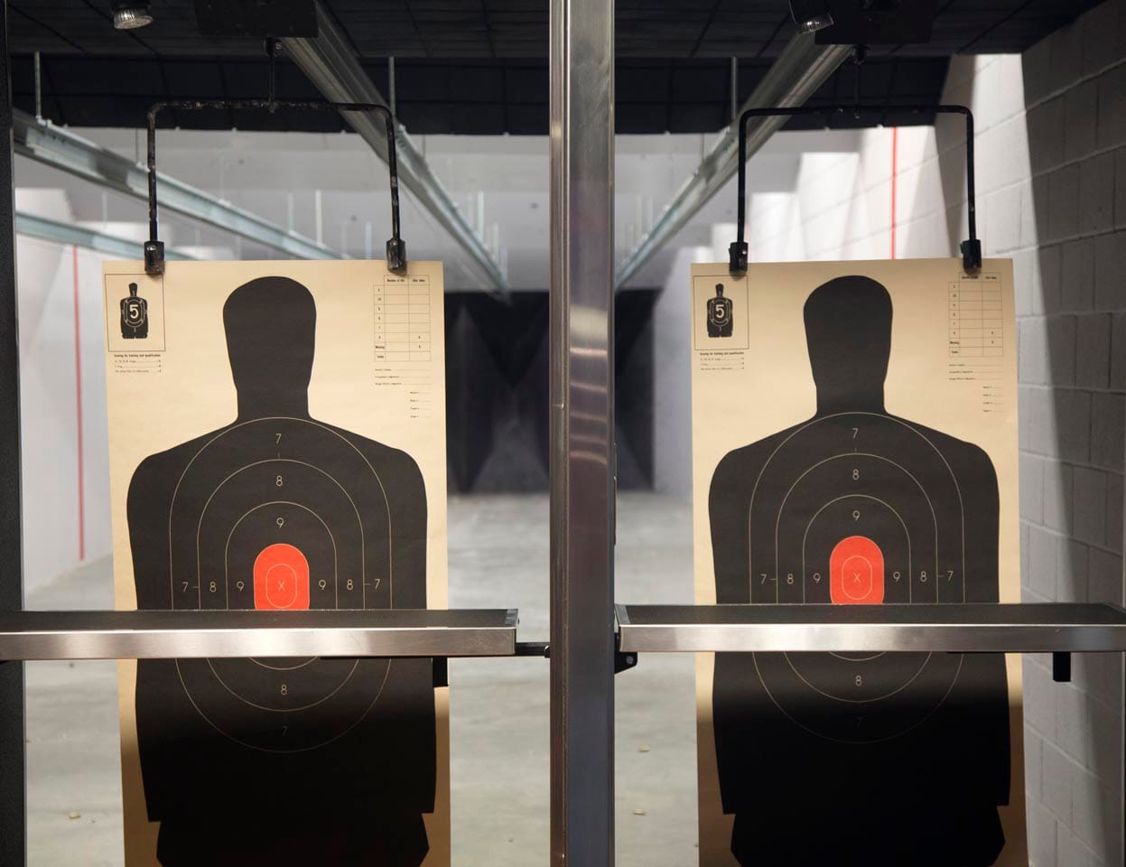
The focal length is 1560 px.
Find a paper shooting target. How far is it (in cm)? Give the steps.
Position in the image: (856, 551)
Edges: (833, 281), (870, 862)
Size in pixels = √((870 - 833)² + (862 - 281)²) = 582 px
Real size ≈ 108.1 cm
Depth = focal length · real size / size in pixels = 1560 · 108.1 / 582 = 289.8 cm
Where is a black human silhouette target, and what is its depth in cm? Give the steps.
Position in the image: (282, 561)
Edges: (264, 282), (295, 862)
Size in pixels = √((295 - 264)² + (862 - 282)²) = 581 px
Real size ≈ 107.0 cm
Depth = focal length · real size / size in pixels = 1560 · 107.0 / 581 = 287.3 cm
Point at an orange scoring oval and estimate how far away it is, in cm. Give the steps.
Position in the image: (856, 572)
Edges: (856, 536), (856, 603)
Size in pixels = 603 - 536 = 67 px
Real size ≈ 12.6 cm
Depth = focal length · real size / size in pixels = 1560 · 12.6 / 67 = 293.4 cm
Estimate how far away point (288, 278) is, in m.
2.835
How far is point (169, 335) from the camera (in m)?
2.827
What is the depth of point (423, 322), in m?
2.800
